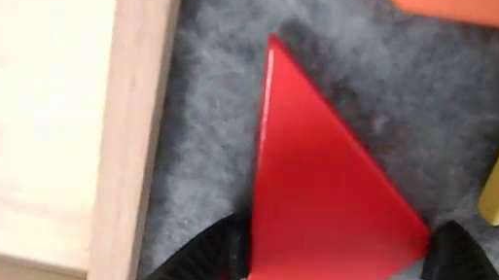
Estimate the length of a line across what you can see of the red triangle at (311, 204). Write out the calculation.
Physical size: about 4.2 cm
Opposite edges: (254, 200), (416, 214)
Size in pixels = sqrt((416 - 254)^2 + (214 - 200)^2) = 163 px
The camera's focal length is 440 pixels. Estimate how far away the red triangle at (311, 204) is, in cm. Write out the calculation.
Depth = focal length * physical size / size in pixels = 440 * 4.2 / 163 = 11.3 cm
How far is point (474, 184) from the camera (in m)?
0.115
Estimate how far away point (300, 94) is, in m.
0.097
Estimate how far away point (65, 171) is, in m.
0.115
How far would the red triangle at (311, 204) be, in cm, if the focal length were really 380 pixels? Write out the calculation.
Depth = focal length * physical size / size in pixels = 380 * 4.2 / 163 = 9.8 cm
